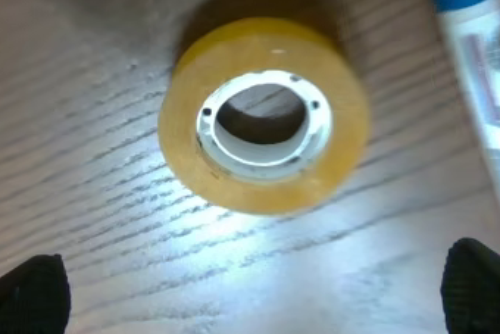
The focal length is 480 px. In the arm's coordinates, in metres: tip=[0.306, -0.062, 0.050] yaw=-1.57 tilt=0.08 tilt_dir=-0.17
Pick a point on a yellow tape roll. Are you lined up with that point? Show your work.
Yellow tape roll: pixel (258, 178)
Spot straight below the gripper: (236, 185)
Error right in the picture ~ 0.006 m
Error up in the picture ~ 0.000 m
Picture right, in the arm's axes = (cos(yaw), sin(yaw)) = (cos(-1.57), sin(-1.57)) = (0.001, -1.000)
Picture up, in the arm's axes = (-sin(yaw), cos(yaw)) = (1.000, 0.001)
Move = error right * picture right + error up * picture up = 0.006 * (0.001, -1.000) + 0.000 * (1.000, 0.001) = (0.000, -0.006) m
Target = tip + move = (0.306, -0.062) + (0.000, -0.006) = (0.306, -0.068) m
Distance to move = sqrt(0.000**2 + (-0.006)**2) = 0.006 m
Lined up (within 0.02 m)? 0.006 < 0.02, so yes
